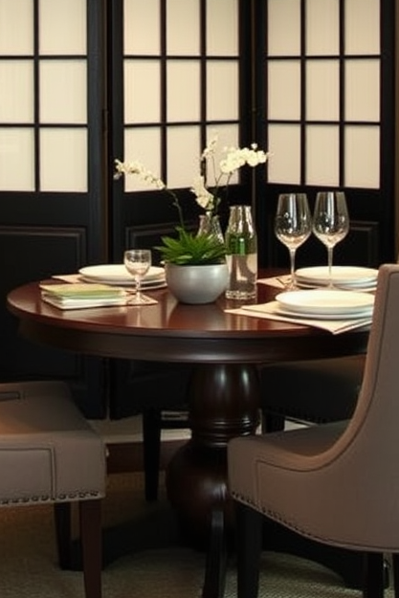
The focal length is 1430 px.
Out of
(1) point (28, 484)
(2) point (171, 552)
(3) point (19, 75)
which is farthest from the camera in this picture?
(3) point (19, 75)

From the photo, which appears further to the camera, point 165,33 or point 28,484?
point 165,33

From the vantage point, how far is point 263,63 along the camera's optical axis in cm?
504

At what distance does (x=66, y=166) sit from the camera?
188 inches

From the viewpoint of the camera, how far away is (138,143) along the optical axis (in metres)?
4.84

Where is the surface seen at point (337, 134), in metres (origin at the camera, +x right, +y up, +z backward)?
(0.48, 0.57, -4.97)

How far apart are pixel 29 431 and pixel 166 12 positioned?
6.28ft

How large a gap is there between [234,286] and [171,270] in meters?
0.21

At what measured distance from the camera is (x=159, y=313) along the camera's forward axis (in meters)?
3.47

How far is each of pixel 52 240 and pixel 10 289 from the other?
21 cm

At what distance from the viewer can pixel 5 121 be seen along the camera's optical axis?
4.78 metres

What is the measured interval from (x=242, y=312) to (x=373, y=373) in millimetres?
724

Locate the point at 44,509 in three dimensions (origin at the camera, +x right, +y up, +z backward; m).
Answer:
(-0.46, -0.62, -4.32)

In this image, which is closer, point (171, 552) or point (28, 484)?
point (28, 484)

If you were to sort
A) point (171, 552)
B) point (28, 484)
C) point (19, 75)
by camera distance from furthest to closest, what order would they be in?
1. point (19, 75)
2. point (171, 552)
3. point (28, 484)

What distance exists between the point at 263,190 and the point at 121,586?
1.89m

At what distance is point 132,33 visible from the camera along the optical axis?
4756 mm

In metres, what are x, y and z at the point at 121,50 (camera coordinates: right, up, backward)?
(-0.26, 0.83, -4.72)

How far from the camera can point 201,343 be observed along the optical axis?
324 cm

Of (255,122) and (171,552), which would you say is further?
(255,122)

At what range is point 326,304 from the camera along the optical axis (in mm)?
3391

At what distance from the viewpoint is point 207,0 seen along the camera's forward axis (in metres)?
4.92

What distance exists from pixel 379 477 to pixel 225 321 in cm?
64
